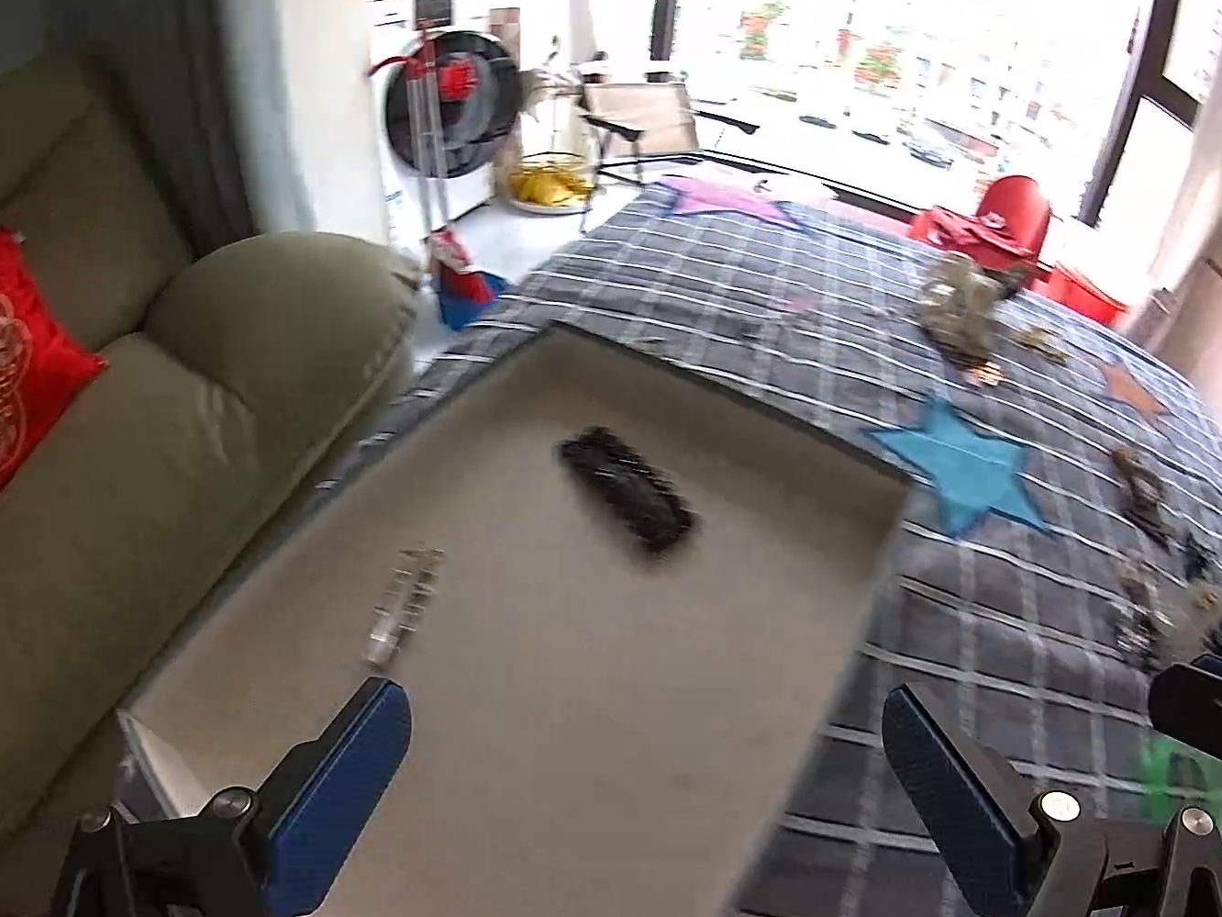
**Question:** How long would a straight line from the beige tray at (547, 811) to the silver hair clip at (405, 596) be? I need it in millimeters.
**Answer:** around 102 millimeters

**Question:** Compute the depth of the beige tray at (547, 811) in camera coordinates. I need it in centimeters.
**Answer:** around 17.2 centimeters

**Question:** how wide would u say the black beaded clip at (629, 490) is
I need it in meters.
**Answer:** around 0.030 meters

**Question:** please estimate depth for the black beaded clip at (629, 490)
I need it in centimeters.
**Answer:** around 25.2 centimeters

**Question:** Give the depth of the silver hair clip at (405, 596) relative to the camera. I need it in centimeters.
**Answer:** around 21.4 centimeters

